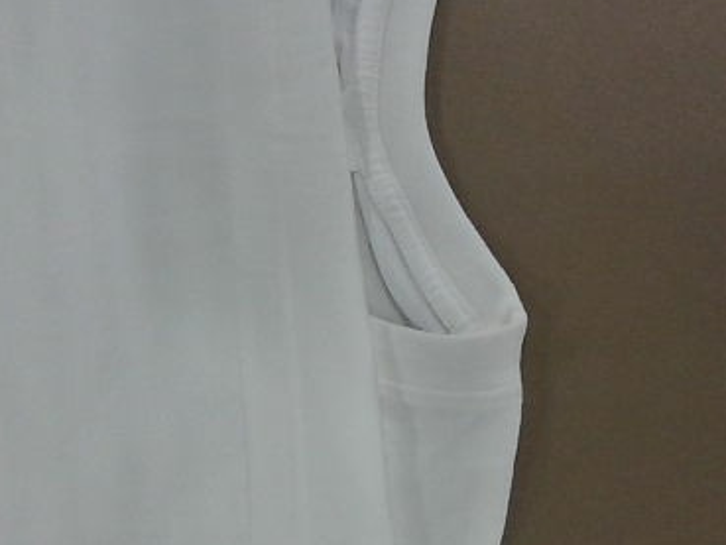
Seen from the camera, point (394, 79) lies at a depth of 325 millimetres.
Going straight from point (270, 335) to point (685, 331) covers 145 millimetres.
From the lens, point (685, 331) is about 299 millimetres away.
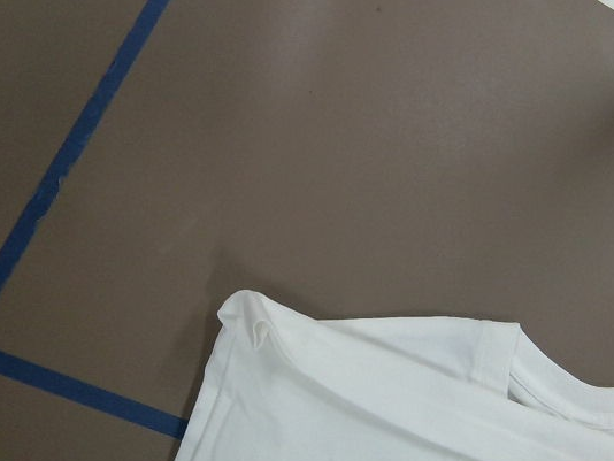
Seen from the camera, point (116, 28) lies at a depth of 299 millimetres.
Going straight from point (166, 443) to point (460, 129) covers 262 millimetres.
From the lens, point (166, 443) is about 277 millimetres away.
